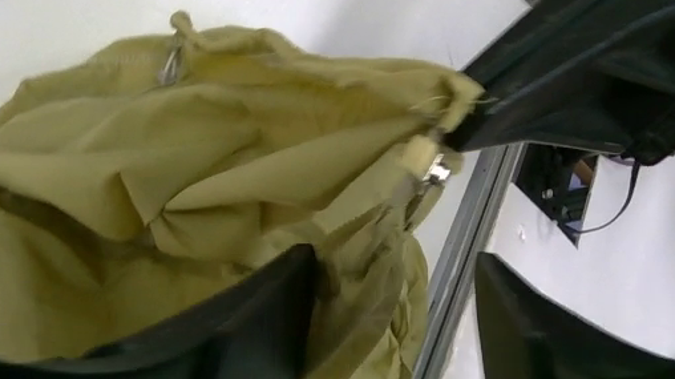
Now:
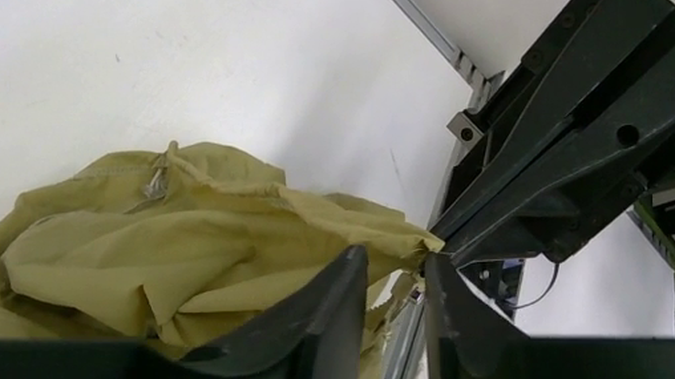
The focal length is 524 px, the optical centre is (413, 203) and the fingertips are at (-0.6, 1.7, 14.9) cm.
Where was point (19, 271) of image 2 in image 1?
out of view
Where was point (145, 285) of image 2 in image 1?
[122, 174]
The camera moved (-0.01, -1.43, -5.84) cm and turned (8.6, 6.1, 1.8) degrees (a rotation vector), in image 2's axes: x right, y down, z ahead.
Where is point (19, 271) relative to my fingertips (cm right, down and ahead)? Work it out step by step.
Same point in image 1: out of view, so can't triangulate
Depth: about 25.9 cm
Right of the camera: about -19.8 cm
Down from the camera: about 3.5 cm
Offset = (right, down, depth) - fingertips = (-19.8, 3.5, 25.9) - (-0.6, 1.7, 14.9) = (-19.2, 1.8, 11.0) cm
Between the fingers? no
